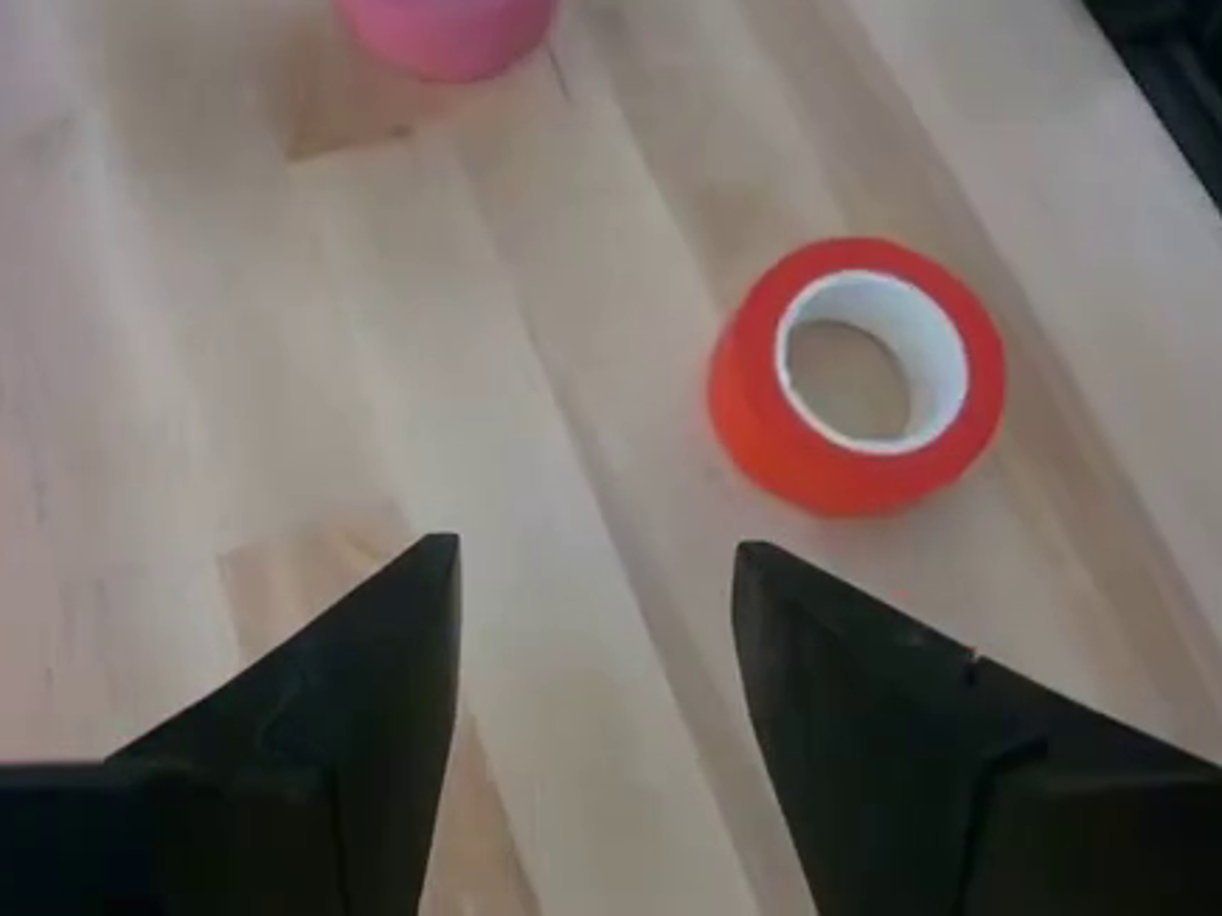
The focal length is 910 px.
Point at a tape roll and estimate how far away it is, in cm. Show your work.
Position in the image: (855, 282)
Edge pixels: (739, 307), (975, 454)
Apparent size = sqrt((975 - 739)**2 + (454 - 307)**2) = 278 px
True size ~ 6.0 cm
Depth = focal length * true size / apparent size = 910 * 6.0 / 278 = 19.6 cm
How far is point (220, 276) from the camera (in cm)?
22.8
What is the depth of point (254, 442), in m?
0.216
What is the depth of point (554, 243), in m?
0.233
